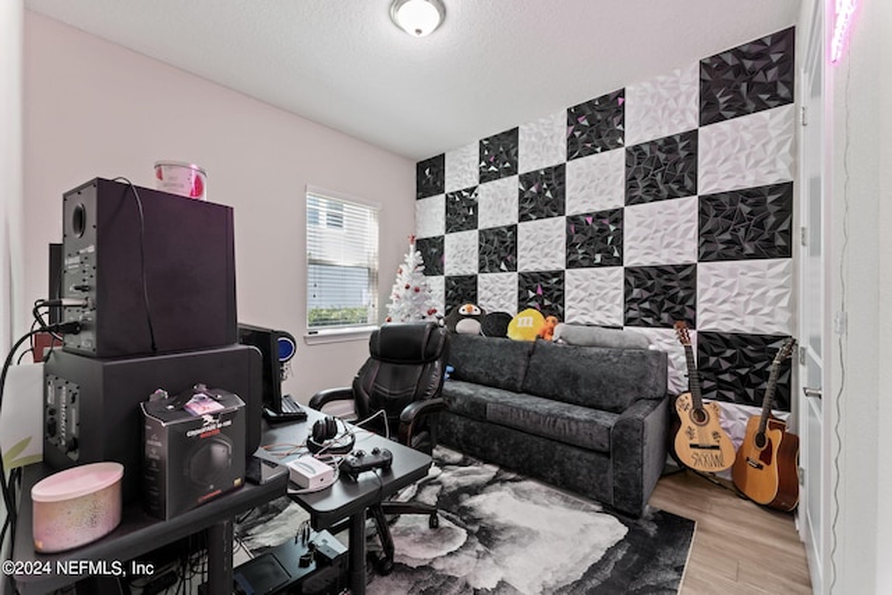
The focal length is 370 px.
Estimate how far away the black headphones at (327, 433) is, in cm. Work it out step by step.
Endpoints: (306, 439), (355, 439)
Real span ~ 17.9 cm
Span in pixels = 355 - 306 = 49 px
Distance = focal length * real span / span in pixels = 370 * 17.9 / 49 = 135.2 cm
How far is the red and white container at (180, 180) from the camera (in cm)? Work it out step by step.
Endpoints: (154, 173), (206, 183)
Real span ~ 15.6 cm
Span in pixels = sqrt((206 - 154)**2 + (183 - 173)**2) = 53 px
Distance = focal length * real span / span in pixels = 370 * 15.6 / 53 = 108.9 cm
